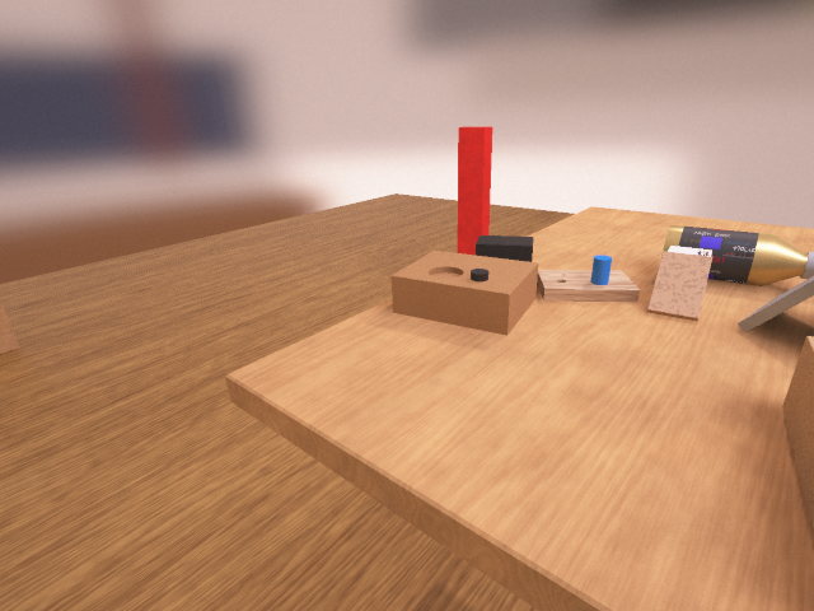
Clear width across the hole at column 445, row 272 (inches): 1.5
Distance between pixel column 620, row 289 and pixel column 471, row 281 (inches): 6.9
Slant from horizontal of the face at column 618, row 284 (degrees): 2
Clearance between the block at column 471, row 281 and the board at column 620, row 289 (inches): 0.3
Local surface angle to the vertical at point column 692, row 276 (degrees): 45
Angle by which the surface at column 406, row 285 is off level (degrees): 89
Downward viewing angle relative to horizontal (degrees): 23
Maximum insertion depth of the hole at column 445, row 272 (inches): 0.3
